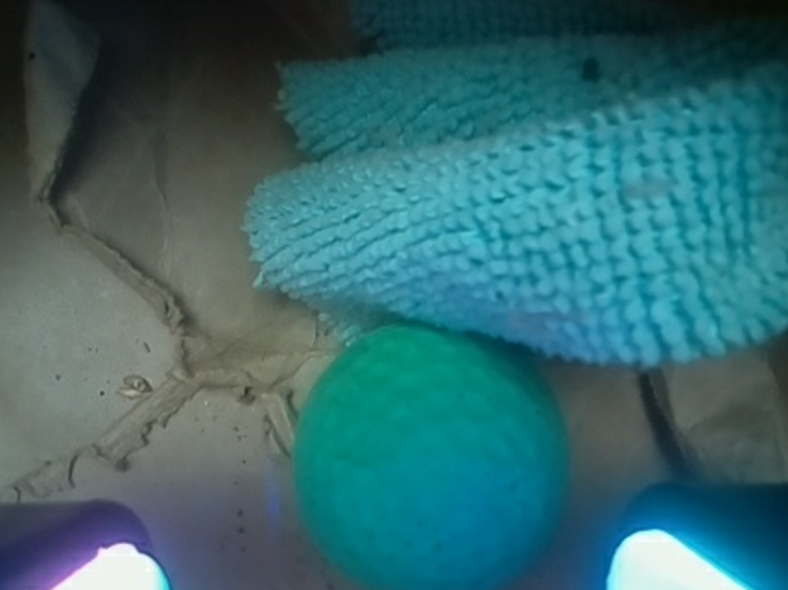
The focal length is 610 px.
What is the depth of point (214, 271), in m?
0.105
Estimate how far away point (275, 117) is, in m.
0.106
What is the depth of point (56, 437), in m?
0.106
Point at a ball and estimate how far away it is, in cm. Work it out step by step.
Pixel: (430, 441)
Endpoints: (296, 441), (564, 495)
Apparent size = sqrt((564 - 296)^2 + (495 - 441)^2) = 273 px
Physical size: about 3.6 cm
Distance from the camera = focal length * physical size / apparent size = 610 * 3.6 / 273 = 8.0 cm
